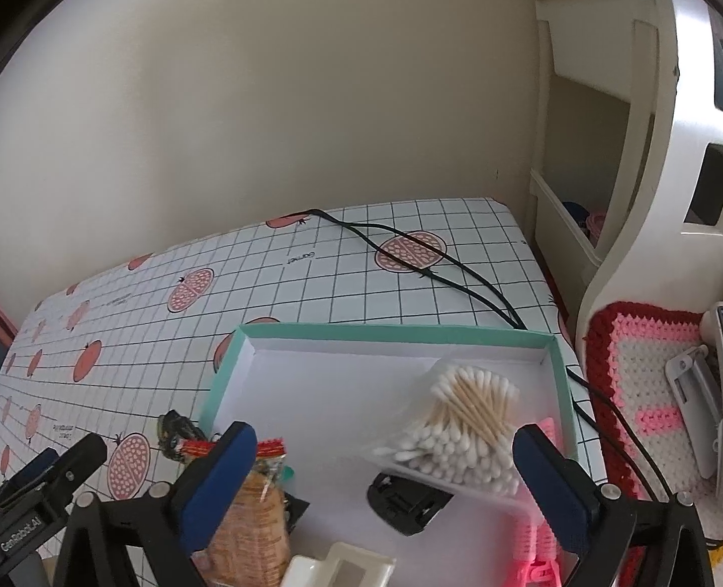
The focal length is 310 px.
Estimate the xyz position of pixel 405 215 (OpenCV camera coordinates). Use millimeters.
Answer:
(50, -90, 344)

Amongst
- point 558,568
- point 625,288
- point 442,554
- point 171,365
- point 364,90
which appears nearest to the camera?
point 558,568

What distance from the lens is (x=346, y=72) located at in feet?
1.071

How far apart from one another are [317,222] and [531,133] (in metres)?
0.322

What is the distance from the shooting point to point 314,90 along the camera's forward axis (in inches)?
13.64

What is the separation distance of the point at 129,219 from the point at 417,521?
26.08 inches

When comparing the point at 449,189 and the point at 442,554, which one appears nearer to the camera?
the point at 442,554

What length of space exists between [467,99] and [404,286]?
0.282 metres

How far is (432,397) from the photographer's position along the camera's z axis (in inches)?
5.95

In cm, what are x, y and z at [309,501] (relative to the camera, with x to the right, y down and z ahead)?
(-3.4, 12.3, 15.3)

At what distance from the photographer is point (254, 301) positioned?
292mm

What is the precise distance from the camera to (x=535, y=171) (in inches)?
14.62

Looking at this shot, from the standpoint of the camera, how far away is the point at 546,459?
6.7cm

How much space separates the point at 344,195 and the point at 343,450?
1.235ft

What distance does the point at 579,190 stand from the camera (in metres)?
0.367

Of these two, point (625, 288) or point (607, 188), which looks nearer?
point (625, 288)

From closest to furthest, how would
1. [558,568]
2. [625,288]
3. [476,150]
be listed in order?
1. [558,568]
2. [625,288]
3. [476,150]

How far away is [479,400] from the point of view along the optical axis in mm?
140

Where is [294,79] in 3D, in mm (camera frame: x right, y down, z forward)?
(-93, -288, 334)

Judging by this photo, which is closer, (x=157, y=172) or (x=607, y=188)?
(x=607, y=188)

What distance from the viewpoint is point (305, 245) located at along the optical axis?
341 mm

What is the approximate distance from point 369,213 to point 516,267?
17.8cm

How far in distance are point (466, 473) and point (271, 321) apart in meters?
0.207
